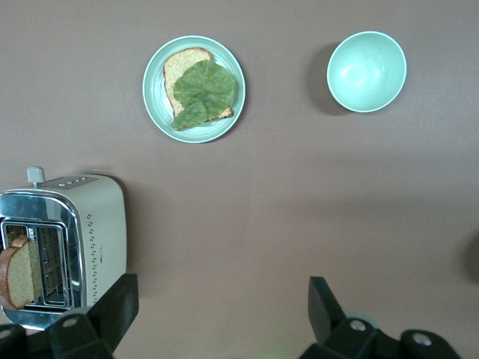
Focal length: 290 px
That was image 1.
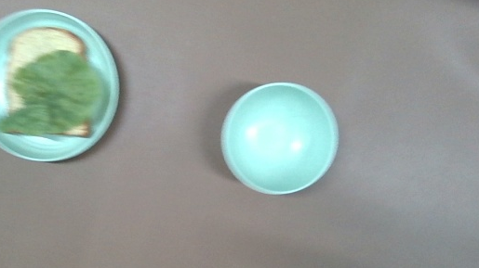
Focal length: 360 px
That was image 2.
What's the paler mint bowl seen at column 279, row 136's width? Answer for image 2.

approx. 141 mm

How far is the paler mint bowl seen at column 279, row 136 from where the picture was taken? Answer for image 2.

approx. 482 mm

